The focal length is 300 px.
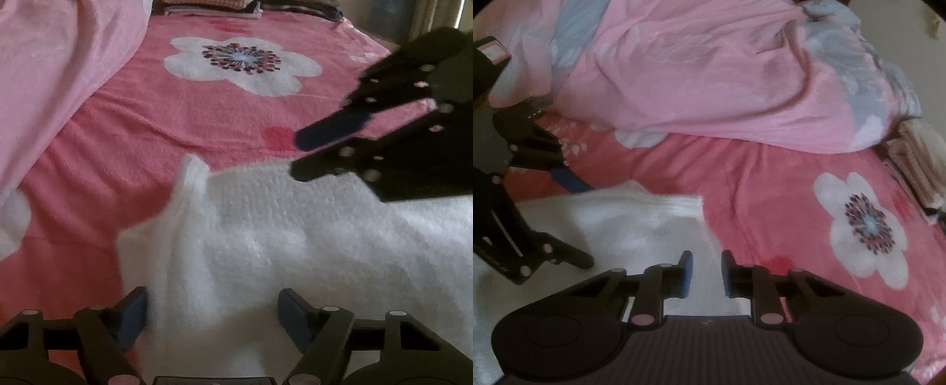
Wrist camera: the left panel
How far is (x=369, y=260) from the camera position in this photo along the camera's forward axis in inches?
6.95

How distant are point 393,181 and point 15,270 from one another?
239 mm

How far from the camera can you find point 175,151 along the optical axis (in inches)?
10.71

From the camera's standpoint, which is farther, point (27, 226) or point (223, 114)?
point (223, 114)

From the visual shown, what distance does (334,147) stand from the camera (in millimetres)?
174

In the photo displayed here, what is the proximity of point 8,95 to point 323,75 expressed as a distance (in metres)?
0.432

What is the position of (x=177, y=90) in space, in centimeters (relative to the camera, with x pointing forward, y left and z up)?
(35.8, 7.1, 12.7)

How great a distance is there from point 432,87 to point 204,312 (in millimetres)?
173

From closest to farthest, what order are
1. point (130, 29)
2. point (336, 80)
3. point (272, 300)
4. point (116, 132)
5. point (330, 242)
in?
point (272, 300) < point (330, 242) < point (116, 132) < point (130, 29) < point (336, 80)

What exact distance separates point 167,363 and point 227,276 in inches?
2.36

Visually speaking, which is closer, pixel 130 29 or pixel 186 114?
pixel 186 114

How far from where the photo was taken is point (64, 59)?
0.878ft

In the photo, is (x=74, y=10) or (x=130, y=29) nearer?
(x=74, y=10)

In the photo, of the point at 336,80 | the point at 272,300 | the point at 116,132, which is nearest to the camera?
the point at 272,300

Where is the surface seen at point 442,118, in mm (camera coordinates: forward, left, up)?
(123, -103, 39)

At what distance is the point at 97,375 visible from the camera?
0.186 feet

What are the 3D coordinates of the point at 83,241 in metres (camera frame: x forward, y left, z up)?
(0.191, 0.107, -0.033)

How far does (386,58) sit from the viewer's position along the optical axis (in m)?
0.177

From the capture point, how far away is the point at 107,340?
7.3 cm

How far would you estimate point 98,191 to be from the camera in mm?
226

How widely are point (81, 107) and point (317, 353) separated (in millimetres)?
337

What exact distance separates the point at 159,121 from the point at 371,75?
0.207 m

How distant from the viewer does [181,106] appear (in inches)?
13.04
